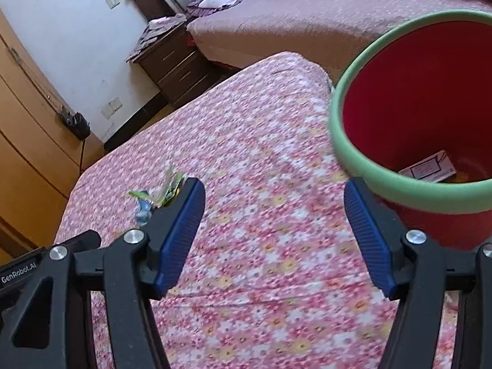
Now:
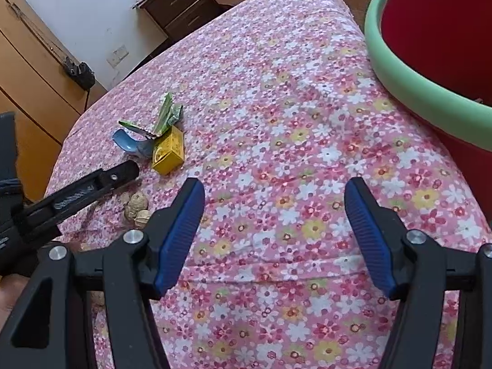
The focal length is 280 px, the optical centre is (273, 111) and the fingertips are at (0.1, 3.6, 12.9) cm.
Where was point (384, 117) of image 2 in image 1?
[338, 186]
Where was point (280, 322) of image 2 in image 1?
[268, 329]
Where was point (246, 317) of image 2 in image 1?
[243, 328]
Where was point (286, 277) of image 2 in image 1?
[271, 298]
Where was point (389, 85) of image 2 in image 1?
[345, 165]
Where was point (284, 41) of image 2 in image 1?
[267, 119]
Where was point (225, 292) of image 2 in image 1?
[228, 312]
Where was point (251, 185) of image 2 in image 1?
[245, 236]
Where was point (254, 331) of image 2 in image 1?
[250, 337]
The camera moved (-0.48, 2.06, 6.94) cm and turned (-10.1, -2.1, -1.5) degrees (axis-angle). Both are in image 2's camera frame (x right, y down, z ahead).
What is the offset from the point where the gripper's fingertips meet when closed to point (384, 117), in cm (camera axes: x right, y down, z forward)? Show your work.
In image 1: (338, 186)
Lens distortion: small
With the camera's turn undone = (338, 186) rotated by (10.1, 2.1, 1.5) degrees = (345, 137)
Parallax in x = 345 - 384 = -39 px
Pixels from centre = 345 - 273 = 72 px
Depth = (focal length * move right - pixels from centre * move ahead) / parallax = (280 * (-0.48) - 72 * 6.94) / (-39) = (-134.4 - 499.68) / (-39) = -634.08 / (-39) = 16.3 cm
Right of the camera ~ 6.8 cm
Down from the camera ~ 0.4 cm
Offset = (right, down, depth) - fingertips = (6.8, 0.4, 16.3) - (0.1, 3.6, 12.9) = (6.7, -3.2, 3.4) cm
If I closed now, would that point be between the fingertips? no
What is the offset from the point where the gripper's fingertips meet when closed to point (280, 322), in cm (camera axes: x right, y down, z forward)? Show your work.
In image 1: (268, 329)
Lens distortion: too large to triangulate
Depth ~ 11.1 cm
Right of the camera ~ 0.4 cm
Down from the camera ~ 10.6 cm
Offset = (right, down, depth) - fingertips = (0.4, 10.6, 11.1) - (0.1, 3.6, 12.9) = (0.3, 7.0, -1.8) cm
If I closed now, would that point be between the fingertips? no
